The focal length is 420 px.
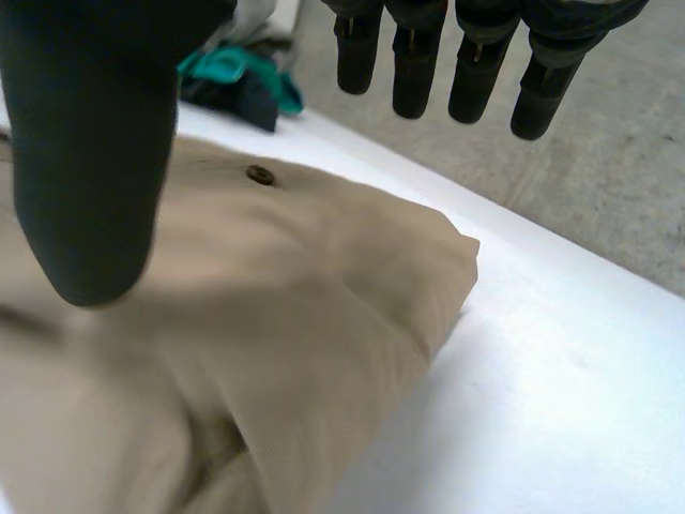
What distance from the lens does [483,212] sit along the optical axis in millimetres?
572

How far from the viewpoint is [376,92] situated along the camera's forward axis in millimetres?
740

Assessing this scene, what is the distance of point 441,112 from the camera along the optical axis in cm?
68.4

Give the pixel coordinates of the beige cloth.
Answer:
[301, 288]

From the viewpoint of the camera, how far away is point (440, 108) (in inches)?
26.87
